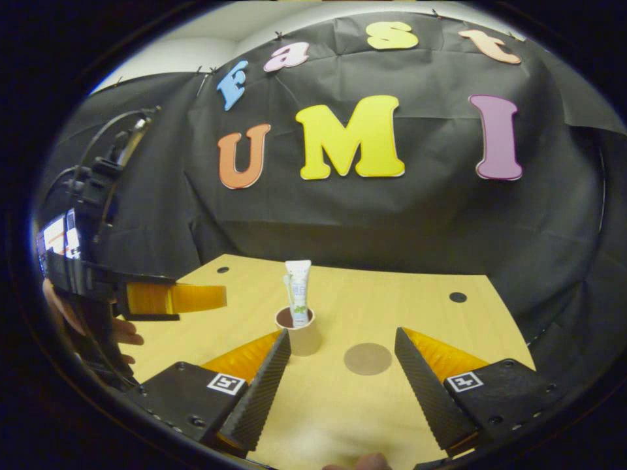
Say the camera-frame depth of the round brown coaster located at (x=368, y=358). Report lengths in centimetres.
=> That's 35.1cm.
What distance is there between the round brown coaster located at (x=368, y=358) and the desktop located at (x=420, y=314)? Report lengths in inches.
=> The distance is about 8.1in.
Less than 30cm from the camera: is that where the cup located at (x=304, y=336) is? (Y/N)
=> N.
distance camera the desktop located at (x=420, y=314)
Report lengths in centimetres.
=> The depth is 45.4cm.
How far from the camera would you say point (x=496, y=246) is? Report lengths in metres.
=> Point (x=496, y=246) sits about 0.488m away.
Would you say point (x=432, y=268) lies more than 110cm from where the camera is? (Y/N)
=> N.
